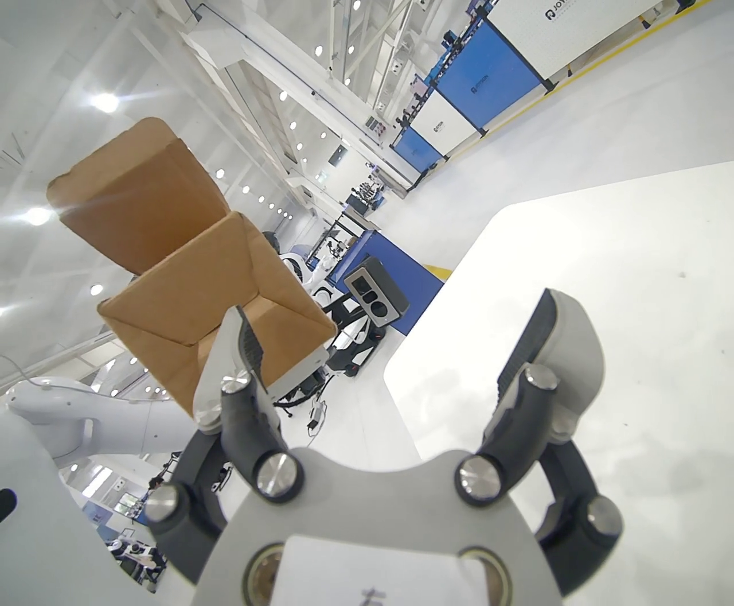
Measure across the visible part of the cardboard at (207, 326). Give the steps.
Real size: about 8.7 cm
Endpoints: (150, 371), (286, 266)
Apparent size = sqrt((286 - 150)^2 + (371 - 266)^2) = 172 px
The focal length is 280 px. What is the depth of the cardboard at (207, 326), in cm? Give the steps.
Distance = focal length * real size / apparent size = 280 * 8.7 / 172 = 14.2 cm
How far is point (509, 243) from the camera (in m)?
0.653
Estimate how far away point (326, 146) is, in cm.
604.7
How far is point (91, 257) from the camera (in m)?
3.718
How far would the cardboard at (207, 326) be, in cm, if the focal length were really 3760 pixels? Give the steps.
Distance = focal length * real size / apparent size = 3760 * 8.7 / 172 = 190.2 cm
